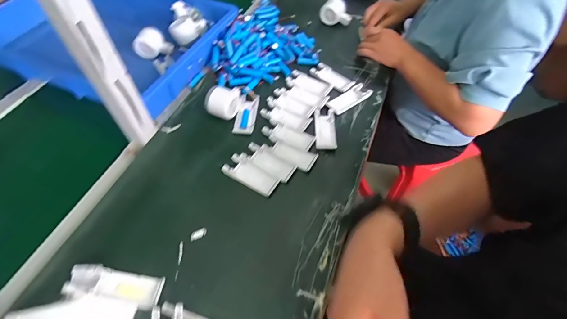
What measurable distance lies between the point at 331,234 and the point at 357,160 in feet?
0.69

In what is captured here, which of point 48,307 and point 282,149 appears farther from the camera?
point 282,149

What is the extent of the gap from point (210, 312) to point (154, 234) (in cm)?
17.9

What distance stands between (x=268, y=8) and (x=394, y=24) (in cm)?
35.7

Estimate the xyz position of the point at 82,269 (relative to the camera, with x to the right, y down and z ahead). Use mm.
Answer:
(-289, 158, 444)

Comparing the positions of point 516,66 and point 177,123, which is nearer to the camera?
point 516,66

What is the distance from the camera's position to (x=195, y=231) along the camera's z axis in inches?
19.86

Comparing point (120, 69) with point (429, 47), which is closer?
point (120, 69)

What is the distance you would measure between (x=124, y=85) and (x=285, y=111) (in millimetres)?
311

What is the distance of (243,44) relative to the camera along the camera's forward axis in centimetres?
72.9

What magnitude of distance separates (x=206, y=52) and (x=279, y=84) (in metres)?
0.19

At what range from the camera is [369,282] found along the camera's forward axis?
0.28 m

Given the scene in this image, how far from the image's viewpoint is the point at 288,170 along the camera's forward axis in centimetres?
56.3

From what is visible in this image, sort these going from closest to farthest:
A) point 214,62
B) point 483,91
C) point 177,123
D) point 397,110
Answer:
point 483,91 < point 177,123 < point 214,62 < point 397,110

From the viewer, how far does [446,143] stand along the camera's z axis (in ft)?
2.66

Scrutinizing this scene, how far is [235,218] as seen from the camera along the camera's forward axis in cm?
53.1

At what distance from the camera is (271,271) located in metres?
0.49

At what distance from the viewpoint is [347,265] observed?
0.29 meters

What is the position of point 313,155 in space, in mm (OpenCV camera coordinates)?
(58, -8, 582)

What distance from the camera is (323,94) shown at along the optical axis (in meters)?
0.69

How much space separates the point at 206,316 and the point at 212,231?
129 mm

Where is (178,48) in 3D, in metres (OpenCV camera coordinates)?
(-0.270, -0.285, 0.771)

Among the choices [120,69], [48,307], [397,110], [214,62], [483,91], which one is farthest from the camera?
[397,110]
